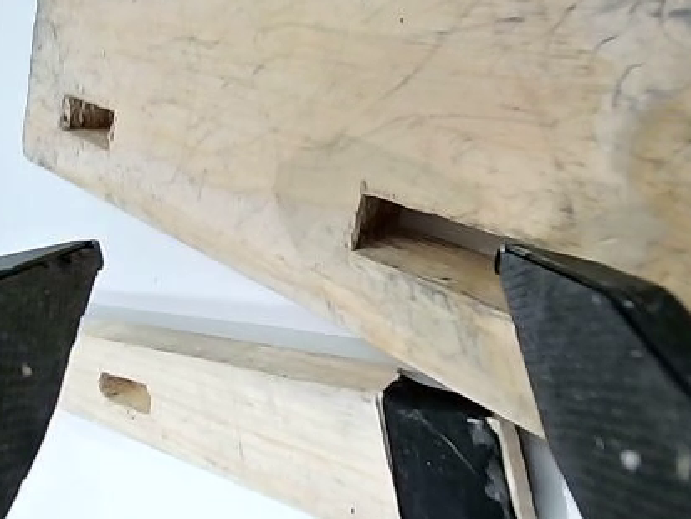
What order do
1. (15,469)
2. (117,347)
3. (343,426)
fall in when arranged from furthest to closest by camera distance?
(117,347) → (343,426) → (15,469)

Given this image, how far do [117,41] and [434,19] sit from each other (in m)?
0.093

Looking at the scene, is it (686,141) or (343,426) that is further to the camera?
(343,426)

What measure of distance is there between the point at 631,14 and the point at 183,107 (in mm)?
107

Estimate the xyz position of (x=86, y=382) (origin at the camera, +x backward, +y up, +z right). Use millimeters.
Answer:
(-186, -46, -97)

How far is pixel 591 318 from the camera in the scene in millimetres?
69

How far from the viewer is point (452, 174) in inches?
4.03

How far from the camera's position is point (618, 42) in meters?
0.092

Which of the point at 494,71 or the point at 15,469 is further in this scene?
the point at 494,71

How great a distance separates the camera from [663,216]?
0.274ft

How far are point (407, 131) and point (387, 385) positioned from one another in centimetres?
5.9

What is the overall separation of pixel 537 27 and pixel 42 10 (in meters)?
0.151

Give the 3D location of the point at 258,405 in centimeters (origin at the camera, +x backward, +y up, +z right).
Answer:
(-14.2, -4.1, -2.4)

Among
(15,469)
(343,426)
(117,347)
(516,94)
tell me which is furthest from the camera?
(117,347)

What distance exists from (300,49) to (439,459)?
10.2 centimetres

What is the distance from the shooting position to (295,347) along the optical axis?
0.147 m

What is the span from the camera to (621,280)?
71 mm

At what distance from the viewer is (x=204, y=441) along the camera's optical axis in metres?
0.156

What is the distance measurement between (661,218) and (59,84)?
0.165 m

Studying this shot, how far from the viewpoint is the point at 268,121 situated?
0.129 metres

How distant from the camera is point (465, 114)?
0.103 meters

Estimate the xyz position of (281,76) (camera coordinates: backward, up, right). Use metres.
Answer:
(-0.126, 0.047, -0.016)
